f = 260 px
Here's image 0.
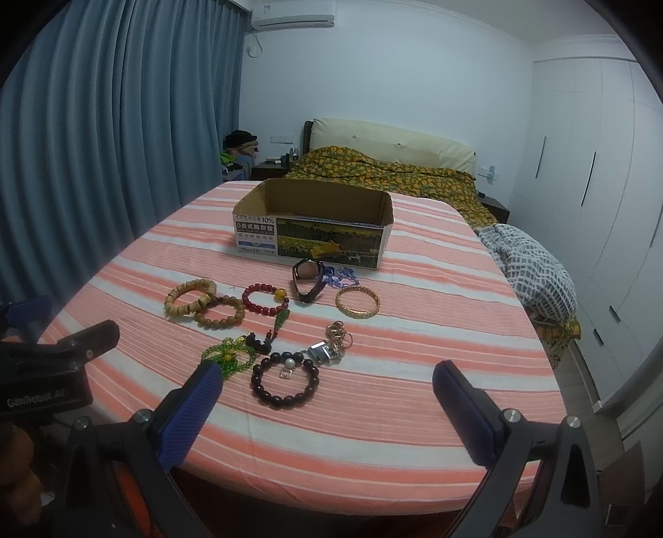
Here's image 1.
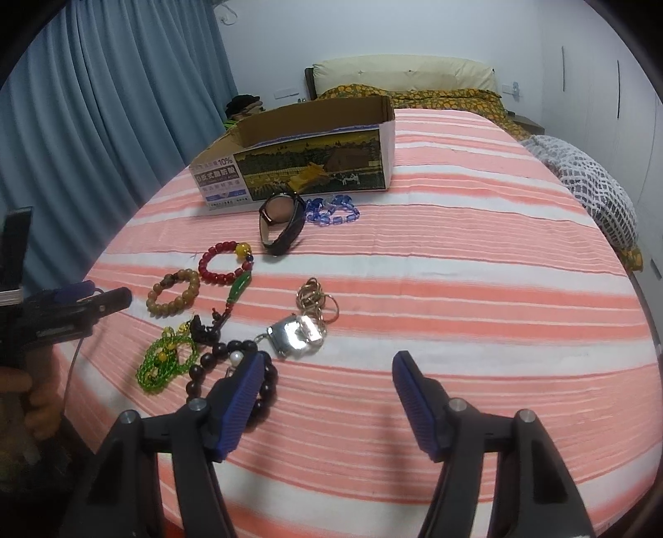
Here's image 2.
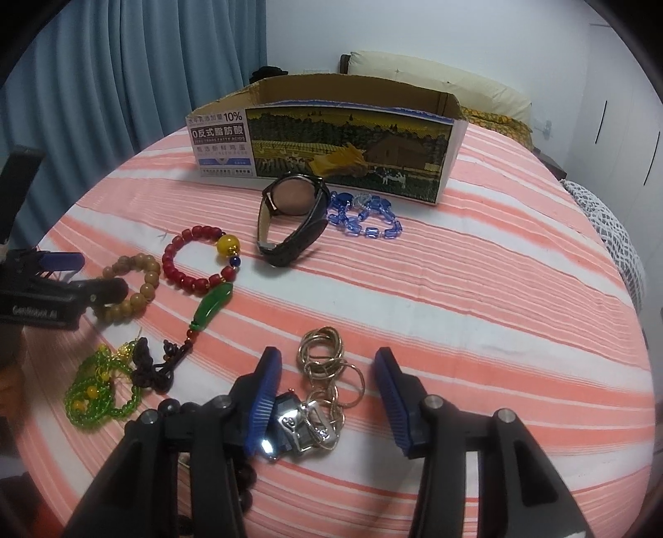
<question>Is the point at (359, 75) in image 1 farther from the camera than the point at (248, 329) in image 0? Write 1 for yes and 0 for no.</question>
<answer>1</answer>
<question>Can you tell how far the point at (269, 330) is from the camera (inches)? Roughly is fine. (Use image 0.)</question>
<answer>12 in</answer>
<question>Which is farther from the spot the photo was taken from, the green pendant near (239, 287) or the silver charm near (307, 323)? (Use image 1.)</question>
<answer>the green pendant</answer>
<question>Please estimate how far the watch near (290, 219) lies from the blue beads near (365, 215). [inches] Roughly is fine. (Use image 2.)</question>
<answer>2 in</answer>
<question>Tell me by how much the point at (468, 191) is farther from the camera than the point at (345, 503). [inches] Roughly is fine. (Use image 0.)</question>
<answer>66 in</answer>
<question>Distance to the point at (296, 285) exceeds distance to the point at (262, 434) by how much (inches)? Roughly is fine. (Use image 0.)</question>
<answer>7 in</answer>
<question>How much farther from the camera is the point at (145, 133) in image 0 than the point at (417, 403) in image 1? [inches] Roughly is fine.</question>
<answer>38 in</answer>
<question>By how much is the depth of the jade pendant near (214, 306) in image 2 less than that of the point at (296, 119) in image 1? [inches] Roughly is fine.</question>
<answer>10 in</answer>
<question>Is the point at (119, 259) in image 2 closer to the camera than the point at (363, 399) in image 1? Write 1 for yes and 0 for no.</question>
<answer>0</answer>
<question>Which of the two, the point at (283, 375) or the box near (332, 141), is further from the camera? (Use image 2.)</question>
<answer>the box near (332, 141)</answer>
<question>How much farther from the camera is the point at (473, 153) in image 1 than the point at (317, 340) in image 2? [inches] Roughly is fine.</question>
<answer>8 in</answer>
